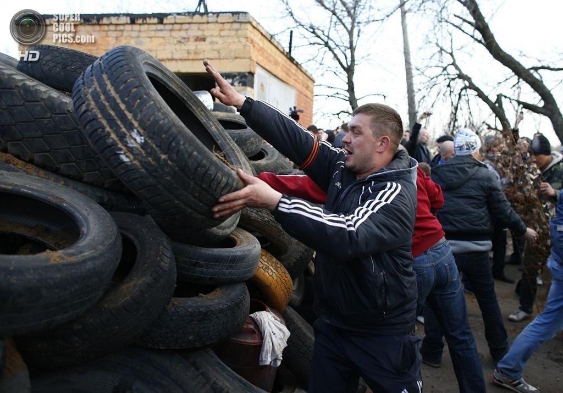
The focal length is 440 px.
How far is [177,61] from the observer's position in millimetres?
11242

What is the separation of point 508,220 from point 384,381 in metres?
3.27

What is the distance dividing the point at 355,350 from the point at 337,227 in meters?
0.80

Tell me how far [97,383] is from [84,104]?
1.54m

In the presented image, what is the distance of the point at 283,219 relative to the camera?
2156 mm

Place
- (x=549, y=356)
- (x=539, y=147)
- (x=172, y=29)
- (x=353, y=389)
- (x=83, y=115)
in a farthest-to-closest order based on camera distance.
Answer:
(x=172, y=29) → (x=539, y=147) → (x=549, y=356) → (x=353, y=389) → (x=83, y=115)

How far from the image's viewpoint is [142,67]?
7.98ft

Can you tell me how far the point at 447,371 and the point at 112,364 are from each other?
11.9 feet

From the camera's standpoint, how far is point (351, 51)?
2145 centimetres

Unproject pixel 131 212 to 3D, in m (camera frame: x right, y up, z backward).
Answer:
(-1.12, -0.12, -3.30)

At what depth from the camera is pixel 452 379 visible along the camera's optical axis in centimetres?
454

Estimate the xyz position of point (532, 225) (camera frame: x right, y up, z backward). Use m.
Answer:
(3.62, -0.41, -6.37)

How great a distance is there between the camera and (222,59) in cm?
1102

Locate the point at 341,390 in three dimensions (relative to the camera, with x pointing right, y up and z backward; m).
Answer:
(0.34, -1.12, -2.54)

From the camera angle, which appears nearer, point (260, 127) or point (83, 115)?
point (83, 115)

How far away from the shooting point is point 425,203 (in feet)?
11.7

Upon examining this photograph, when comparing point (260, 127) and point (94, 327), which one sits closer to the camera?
point (94, 327)

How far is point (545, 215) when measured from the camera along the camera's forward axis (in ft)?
20.8

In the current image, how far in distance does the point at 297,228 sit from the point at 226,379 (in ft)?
4.44

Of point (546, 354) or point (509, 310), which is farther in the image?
point (509, 310)

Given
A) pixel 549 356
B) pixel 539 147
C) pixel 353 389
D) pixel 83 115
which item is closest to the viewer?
pixel 83 115

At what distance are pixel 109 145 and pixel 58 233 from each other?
782mm

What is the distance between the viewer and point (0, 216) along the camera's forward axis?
8.22 ft
